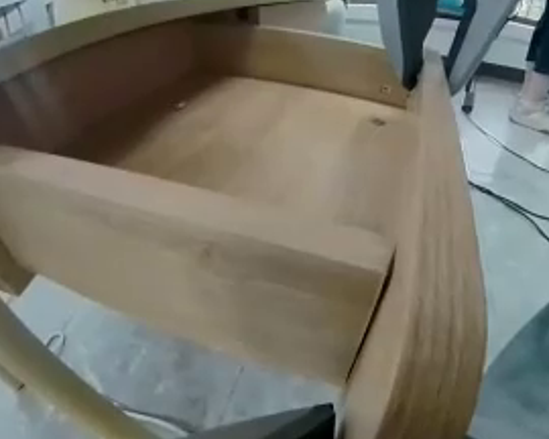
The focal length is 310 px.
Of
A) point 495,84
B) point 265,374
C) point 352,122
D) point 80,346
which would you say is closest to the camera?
point 352,122

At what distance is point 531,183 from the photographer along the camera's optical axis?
721mm

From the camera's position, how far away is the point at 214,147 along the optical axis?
250 mm

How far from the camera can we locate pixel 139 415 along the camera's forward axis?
422 mm

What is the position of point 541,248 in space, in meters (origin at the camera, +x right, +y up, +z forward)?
(0.594, -0.051, 0.523)

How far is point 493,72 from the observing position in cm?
167.3

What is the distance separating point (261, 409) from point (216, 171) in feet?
1.16

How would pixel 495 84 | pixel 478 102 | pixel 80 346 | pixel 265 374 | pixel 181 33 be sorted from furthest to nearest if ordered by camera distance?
pixel 495 84, pixel 478 102, pixel 80 346, pixel 265 374, pixel 181 33

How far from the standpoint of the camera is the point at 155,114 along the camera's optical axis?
11.68 inches

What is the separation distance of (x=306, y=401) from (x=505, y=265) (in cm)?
48.4

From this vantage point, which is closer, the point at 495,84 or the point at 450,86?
the point at 450,86

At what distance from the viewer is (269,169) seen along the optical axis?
0.22 m

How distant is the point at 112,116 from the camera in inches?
11.63

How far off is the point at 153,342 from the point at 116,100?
40.4 cm

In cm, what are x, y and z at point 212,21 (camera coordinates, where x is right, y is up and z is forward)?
(-9.1, 25.9, 38.8)

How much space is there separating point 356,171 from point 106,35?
0.19m

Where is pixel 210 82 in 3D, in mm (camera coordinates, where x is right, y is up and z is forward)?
(-84, 171, 387)

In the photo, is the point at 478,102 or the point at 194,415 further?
the point at 478,102

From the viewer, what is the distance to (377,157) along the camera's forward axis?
9.93 inches

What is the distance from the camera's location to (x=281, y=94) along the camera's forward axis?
361mm

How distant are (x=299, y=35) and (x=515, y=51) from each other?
211.6 centimetres

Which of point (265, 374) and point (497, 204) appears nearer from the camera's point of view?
point (265, 374)

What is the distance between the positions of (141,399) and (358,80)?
0.56 m
